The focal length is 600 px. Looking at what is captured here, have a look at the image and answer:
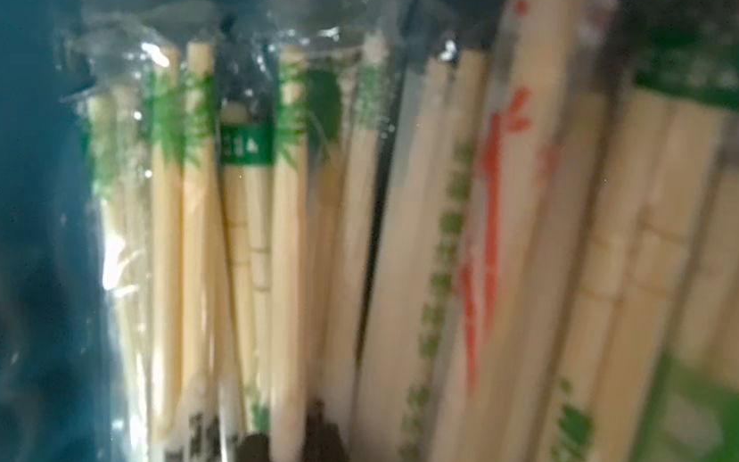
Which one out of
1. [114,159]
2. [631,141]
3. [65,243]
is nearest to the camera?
[631,141]

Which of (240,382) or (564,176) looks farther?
(240,382)

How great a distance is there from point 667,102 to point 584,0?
1.3 cm

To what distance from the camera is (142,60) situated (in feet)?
0.275

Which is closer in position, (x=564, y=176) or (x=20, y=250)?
(x=564, y=176)

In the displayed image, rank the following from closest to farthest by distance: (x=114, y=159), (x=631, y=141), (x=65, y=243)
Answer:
(x=631, y=141), (x=114, y=159), (x=65, y=243)

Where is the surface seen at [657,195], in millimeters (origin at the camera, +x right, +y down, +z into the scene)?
(31, -4, 71)

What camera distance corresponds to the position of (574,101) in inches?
2.82

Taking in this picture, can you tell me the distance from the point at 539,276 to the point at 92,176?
7.0cm

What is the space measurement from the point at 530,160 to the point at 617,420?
31mm

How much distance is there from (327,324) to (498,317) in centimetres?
2.6

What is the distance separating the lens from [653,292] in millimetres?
73

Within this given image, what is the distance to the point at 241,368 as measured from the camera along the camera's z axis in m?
0.097

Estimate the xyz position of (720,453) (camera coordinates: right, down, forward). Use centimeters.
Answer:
(3.8, 2.2, 7.6)

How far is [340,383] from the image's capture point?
0.311 feet

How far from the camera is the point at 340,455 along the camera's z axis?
0.303 ft

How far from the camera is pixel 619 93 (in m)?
0.071

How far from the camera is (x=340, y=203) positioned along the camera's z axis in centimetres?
8.8

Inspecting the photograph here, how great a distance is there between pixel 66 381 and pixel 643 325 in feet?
0.335

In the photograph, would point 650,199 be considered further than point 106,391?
No

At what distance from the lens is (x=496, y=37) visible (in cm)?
7.4

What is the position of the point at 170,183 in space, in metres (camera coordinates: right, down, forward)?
(-0.030, -0.007, 0.087)

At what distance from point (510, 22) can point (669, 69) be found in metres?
0.017
